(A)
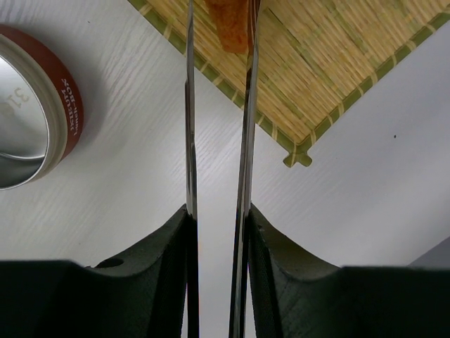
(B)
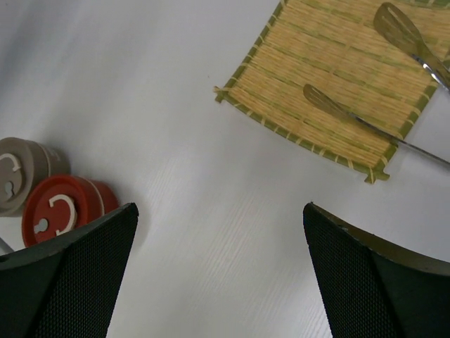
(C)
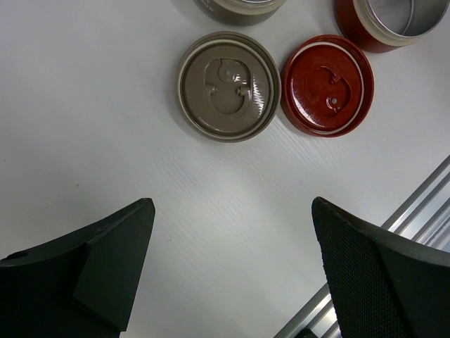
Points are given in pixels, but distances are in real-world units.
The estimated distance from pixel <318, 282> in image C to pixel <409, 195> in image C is 17.5 cm.
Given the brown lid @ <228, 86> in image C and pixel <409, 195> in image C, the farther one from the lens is pixel <409, 195> in image C.
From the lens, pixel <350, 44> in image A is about 21.0 cm away.
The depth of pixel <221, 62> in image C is 29.8 cm.
